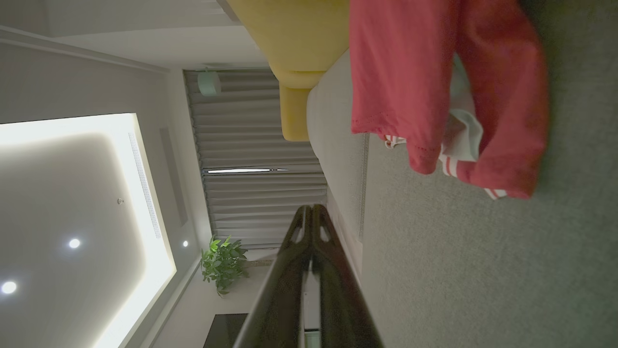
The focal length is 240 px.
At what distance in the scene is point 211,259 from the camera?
3.449m

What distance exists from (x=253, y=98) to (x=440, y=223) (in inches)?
143.78

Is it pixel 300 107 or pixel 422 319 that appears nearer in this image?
pixel 422 319

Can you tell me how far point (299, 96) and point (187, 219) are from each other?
8.963 ft

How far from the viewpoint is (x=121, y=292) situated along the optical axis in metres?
2.626

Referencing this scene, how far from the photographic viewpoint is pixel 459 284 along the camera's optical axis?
0.546 ft

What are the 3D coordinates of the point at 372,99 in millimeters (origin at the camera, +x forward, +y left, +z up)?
(211, -55, 83)

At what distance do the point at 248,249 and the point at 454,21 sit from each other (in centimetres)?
448.4

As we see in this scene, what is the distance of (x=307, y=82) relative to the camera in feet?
6.174

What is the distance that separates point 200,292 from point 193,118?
2524mm

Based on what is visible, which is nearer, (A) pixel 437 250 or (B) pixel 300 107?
(A) pixel 437 250

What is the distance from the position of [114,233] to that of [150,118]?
1450 mm

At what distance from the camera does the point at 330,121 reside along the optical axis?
0.867 m

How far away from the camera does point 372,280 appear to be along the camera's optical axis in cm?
35.4

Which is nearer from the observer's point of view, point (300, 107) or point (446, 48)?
point (446, 48)

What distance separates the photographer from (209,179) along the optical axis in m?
3.845

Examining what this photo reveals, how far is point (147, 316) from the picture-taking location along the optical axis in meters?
2.773

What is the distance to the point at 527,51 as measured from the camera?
9.8 centimetres

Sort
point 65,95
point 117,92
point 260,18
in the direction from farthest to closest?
point 117,92
point 65,95
point 260,18

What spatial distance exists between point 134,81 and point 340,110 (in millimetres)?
3049

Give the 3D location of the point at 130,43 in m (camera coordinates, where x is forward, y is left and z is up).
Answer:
(1.782, 1.391, 1.161)

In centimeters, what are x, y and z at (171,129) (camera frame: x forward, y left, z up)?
(343.5, 201.3, 92.6)

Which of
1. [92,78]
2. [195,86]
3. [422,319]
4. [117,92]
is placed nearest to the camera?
[422,319]
